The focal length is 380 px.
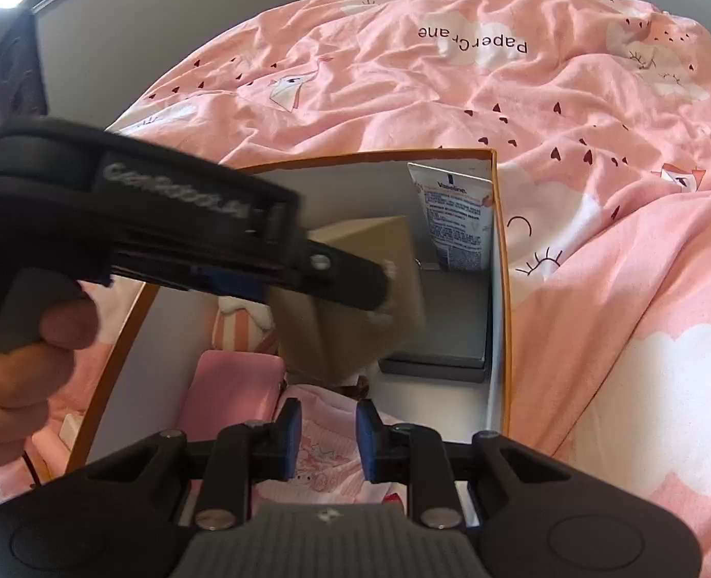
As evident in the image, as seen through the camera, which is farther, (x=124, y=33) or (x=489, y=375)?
(x=124, y=33)

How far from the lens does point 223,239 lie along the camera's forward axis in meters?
0.085

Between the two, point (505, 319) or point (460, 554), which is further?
point (505, 319)

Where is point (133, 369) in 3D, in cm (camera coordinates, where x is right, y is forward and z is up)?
(-14.1, 21.3, -5.0)

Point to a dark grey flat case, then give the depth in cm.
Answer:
[444, 326], 25.9 cm

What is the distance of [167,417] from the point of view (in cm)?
23.9

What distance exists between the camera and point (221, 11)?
53.77 inches

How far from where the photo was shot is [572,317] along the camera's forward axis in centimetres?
25.8

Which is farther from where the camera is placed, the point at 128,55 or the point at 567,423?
the point at 128,55

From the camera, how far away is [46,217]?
5.7 centimetres

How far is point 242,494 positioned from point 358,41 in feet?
2.126

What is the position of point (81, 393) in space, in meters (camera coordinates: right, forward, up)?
(-0.282, 0.314, -0.104)

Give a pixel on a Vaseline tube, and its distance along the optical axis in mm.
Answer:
(458,217), 250 mm

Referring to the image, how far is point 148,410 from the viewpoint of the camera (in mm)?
222

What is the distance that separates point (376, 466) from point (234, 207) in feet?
0.240

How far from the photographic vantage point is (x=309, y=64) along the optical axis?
0.534 meters

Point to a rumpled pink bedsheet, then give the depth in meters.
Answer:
[593, 175], 0.302 meters

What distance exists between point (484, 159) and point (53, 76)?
1.529 metres

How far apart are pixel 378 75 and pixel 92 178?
48.9 centimetres

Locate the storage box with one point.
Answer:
(499,278)

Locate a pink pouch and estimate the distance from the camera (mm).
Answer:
(232, 387), 245 mm

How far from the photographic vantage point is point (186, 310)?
26.4 centimetres
